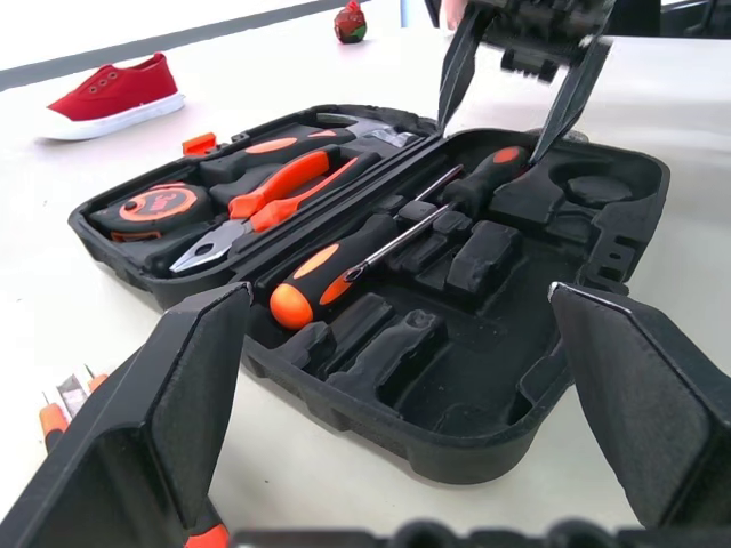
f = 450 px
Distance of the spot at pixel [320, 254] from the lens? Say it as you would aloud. nine inches
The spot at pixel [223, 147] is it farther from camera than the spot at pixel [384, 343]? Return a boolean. true
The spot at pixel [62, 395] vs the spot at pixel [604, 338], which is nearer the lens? the spot at pixel [604, 338]
